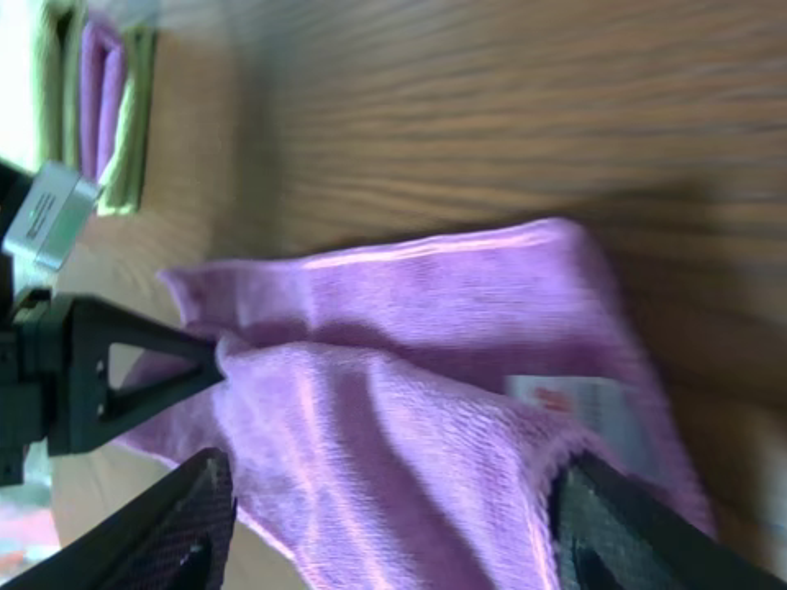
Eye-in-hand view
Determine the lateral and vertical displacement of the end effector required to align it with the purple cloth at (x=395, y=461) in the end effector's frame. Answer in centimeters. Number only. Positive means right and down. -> [+0.3, +4.7]
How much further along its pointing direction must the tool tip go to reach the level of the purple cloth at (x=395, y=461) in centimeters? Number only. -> 5.9
